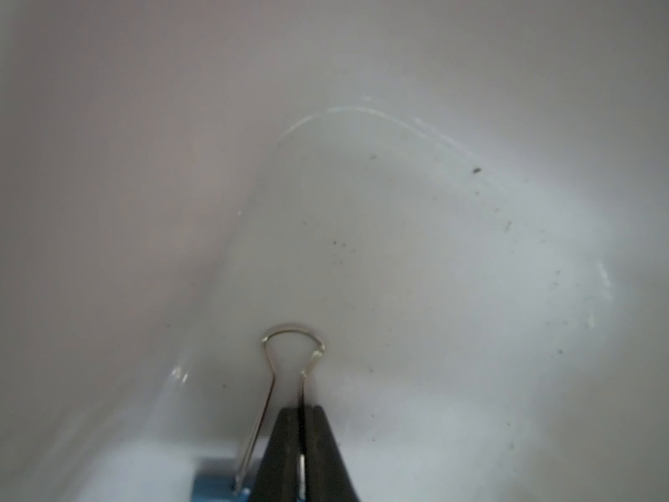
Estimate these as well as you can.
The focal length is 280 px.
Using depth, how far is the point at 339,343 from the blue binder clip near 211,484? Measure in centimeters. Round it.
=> 6 cm
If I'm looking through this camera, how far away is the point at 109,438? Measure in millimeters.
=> 79 mm
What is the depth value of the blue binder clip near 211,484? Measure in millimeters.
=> 88 mm
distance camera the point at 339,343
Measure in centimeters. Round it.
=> 9 cm
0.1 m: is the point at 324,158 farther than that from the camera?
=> no
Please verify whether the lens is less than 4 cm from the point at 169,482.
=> no
